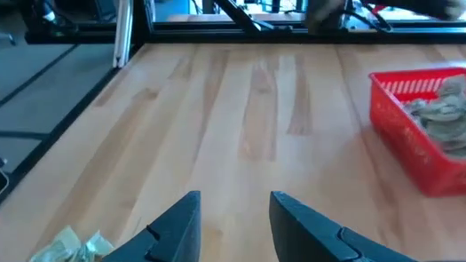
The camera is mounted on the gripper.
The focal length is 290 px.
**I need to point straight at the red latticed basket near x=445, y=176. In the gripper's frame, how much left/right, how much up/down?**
Right by 0.178 m / down by 0.040 m

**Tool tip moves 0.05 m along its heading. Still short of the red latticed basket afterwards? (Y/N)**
Y

